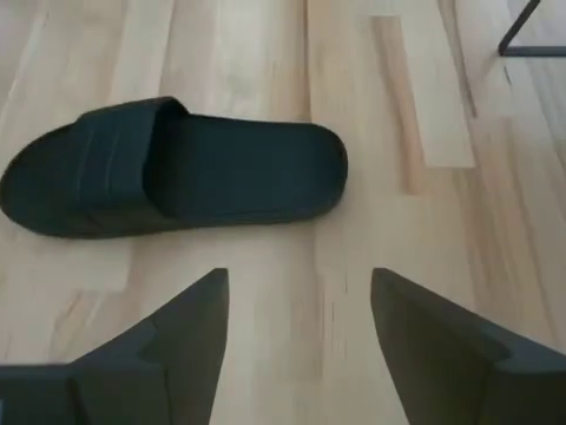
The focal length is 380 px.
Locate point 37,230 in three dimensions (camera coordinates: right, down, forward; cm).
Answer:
(-17.8, 1.3, 26.7)

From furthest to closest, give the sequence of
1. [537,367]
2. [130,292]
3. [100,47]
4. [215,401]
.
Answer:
[100,47], [130,292], [215,401], [537,367]

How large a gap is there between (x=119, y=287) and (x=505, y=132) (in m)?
0.338

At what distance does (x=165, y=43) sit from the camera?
0.366 m

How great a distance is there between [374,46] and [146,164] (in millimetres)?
251

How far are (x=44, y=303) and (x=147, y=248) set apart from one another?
8.1cm

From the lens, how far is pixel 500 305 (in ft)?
0.895

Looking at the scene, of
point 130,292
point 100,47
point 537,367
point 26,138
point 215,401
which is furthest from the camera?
point 100,47

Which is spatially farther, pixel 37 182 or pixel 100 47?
pixel 100 47

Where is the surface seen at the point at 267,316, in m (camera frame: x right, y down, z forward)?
(-0.011, 0.073, 0.266)

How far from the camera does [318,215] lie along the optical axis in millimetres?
297

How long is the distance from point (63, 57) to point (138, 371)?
400mm

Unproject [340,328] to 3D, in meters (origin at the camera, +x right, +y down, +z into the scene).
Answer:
(0.039, 0.080, 0.264)

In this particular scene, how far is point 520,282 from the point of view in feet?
0.916

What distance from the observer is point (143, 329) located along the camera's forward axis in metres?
0.067

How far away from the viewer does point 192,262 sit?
280 mm

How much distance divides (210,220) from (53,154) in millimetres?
121

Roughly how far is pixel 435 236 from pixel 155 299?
8.38 inches

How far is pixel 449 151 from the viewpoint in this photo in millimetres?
323

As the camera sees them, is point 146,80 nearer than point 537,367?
No

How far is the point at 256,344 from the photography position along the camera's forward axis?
258 millimetres

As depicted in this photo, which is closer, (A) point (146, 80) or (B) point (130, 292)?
(B) point (130, 292)

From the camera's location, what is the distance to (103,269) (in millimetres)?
276
